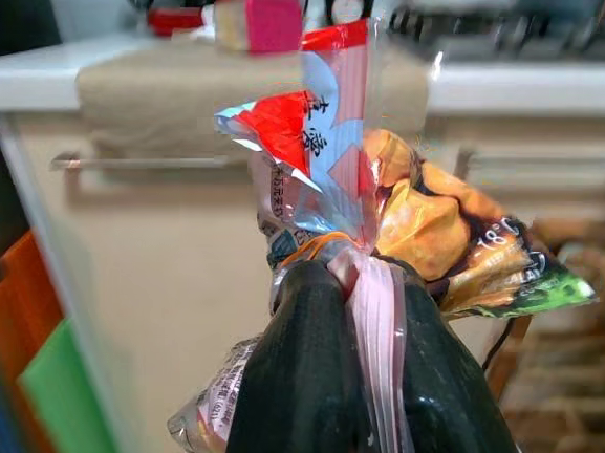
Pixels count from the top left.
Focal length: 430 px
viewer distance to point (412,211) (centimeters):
11.6
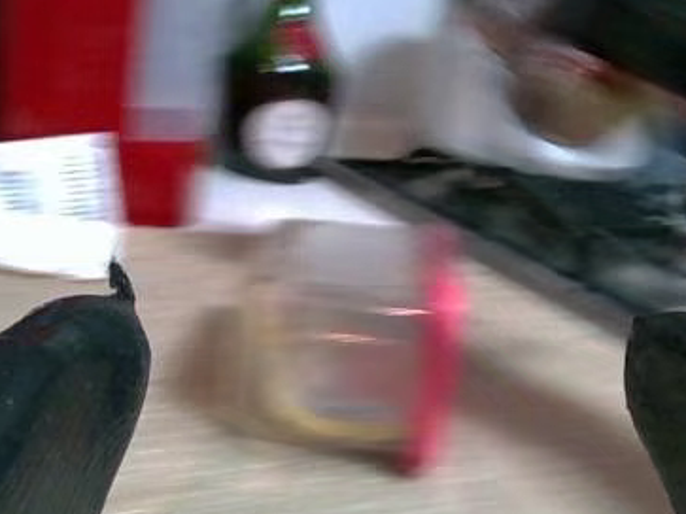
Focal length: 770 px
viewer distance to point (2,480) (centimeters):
5.9
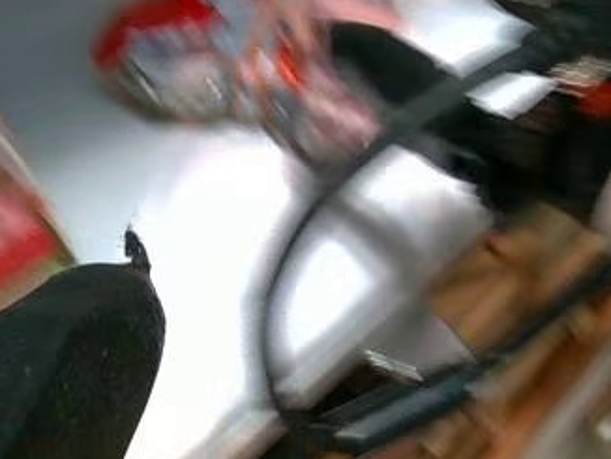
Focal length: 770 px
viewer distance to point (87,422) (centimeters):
7.7
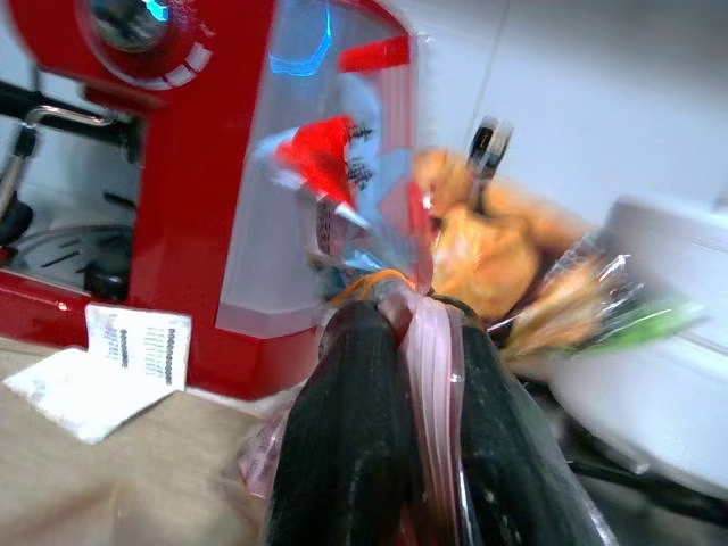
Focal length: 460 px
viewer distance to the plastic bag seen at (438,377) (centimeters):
6.8
